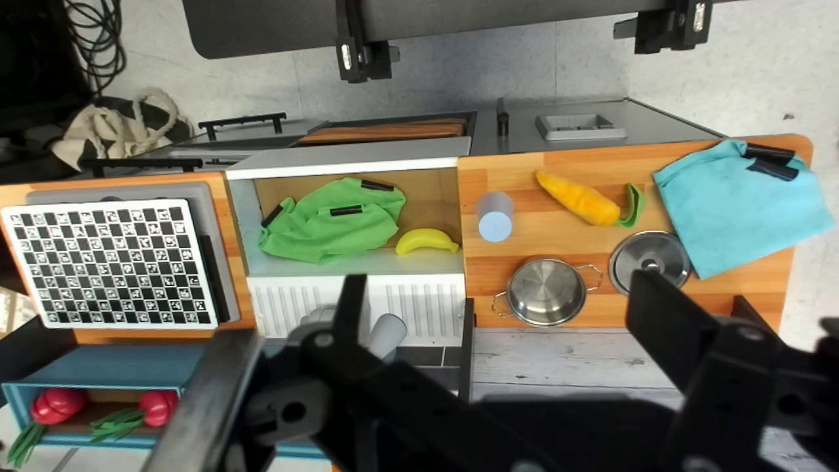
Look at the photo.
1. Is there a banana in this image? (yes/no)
Yes.
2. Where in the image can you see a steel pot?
x=546, y=292
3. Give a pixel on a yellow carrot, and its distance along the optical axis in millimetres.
x=581, y=196, 562 millimetres
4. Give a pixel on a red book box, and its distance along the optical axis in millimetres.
I can't find the red book box in this picture.
